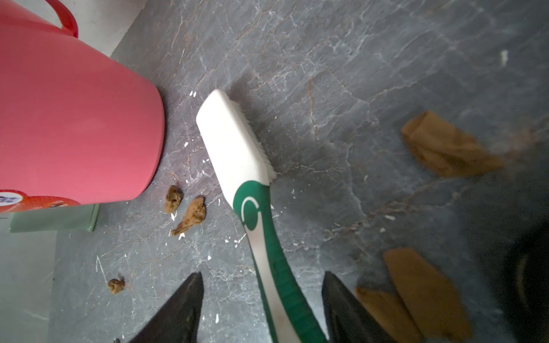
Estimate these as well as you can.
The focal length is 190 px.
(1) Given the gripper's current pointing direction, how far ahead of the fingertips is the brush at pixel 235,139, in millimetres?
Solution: 62 mm
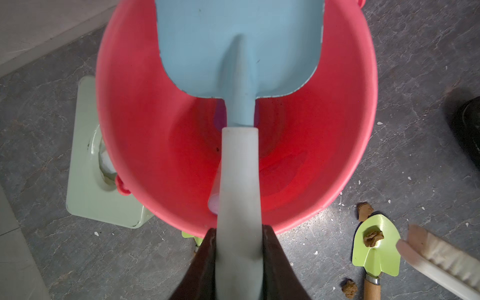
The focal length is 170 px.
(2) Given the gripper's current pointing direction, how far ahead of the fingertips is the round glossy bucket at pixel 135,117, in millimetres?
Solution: 79 mm
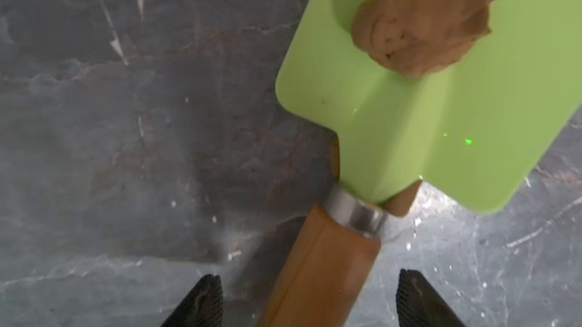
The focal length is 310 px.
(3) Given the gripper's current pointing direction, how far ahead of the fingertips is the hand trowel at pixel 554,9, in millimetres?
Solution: 23 mm
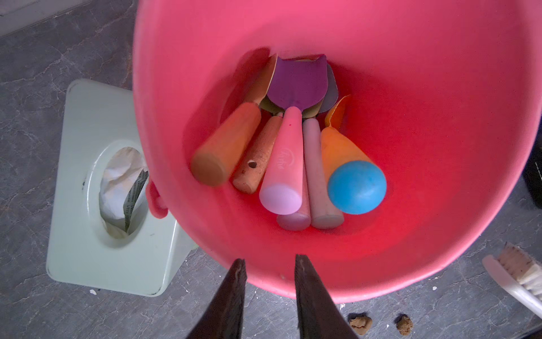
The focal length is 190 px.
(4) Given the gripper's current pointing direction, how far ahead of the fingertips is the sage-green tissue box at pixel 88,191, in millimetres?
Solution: 75 mm
